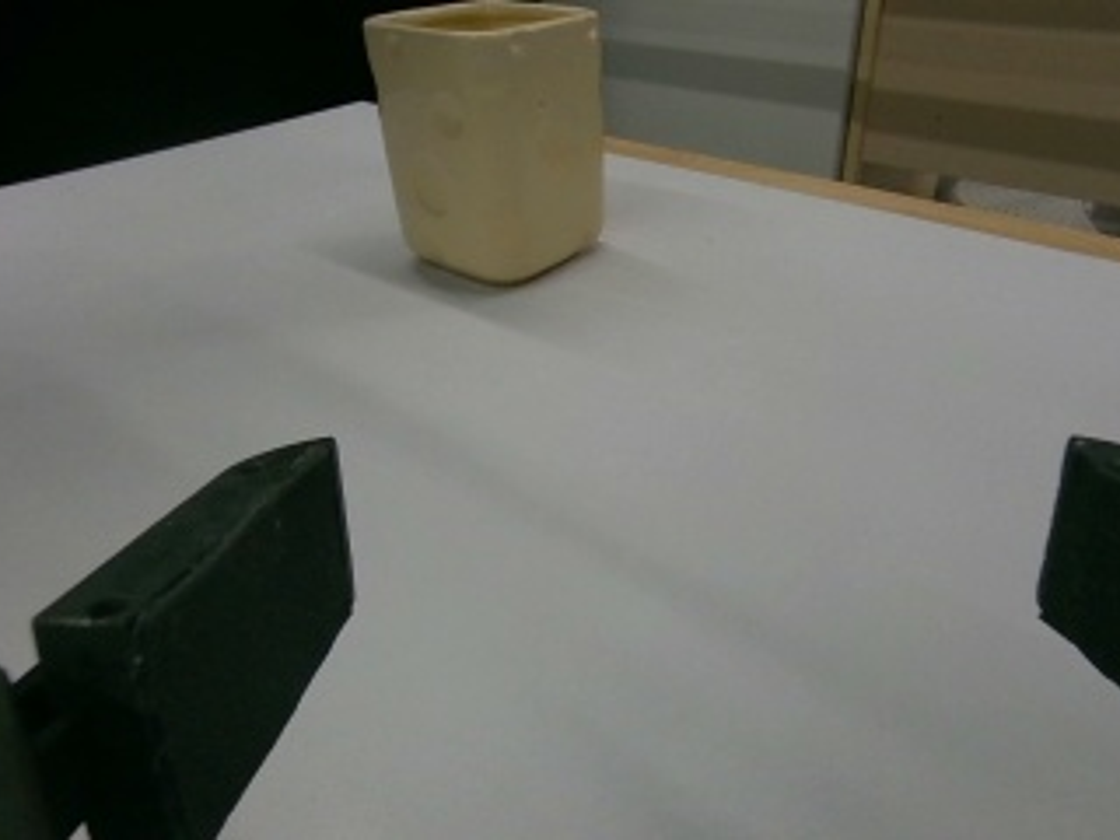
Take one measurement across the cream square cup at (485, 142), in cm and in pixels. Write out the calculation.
True size ≈ 9.6 cm
Opposite edges: (387, 149), (600, 135)
Size in the image = √((600 − 387)² + (149 − 135)²) = 213 px
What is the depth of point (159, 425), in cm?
26.9
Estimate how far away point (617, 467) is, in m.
0.24
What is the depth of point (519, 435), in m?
0.26
